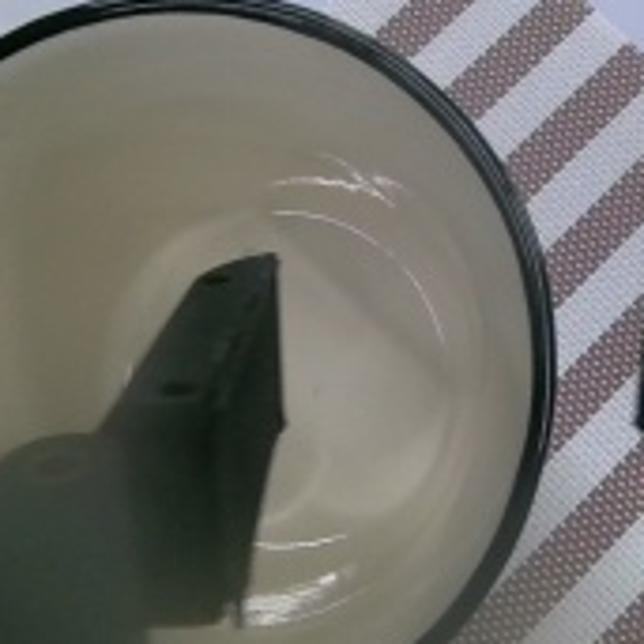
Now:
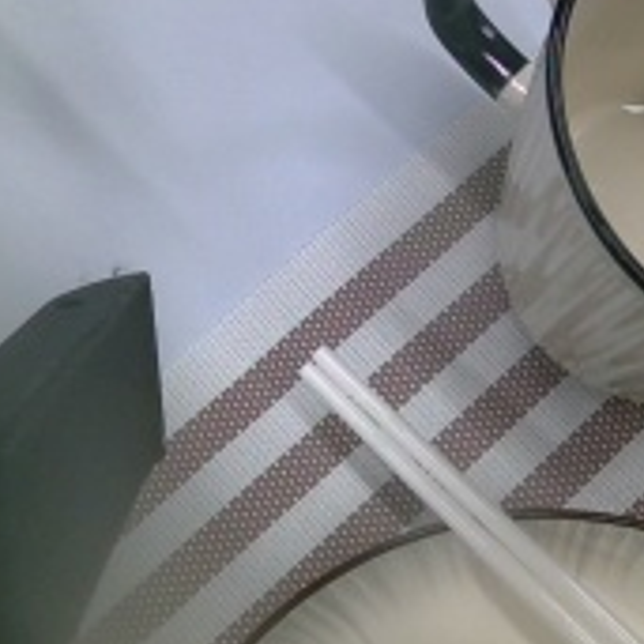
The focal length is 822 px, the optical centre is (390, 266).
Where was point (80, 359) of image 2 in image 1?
on the gripper
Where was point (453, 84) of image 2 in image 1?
hidden
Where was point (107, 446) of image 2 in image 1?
on the gripper
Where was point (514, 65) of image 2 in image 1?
hidden
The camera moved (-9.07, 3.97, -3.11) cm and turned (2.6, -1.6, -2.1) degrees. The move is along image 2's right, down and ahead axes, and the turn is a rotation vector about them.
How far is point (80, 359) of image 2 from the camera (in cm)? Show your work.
Match in image 1: it moves with the camera, so can't triangulate
Depth ≈ 7.6 cm
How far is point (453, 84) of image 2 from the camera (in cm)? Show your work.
Match in image 1: hidden, so can't triangulate
Depth ≈ 23.3 cm
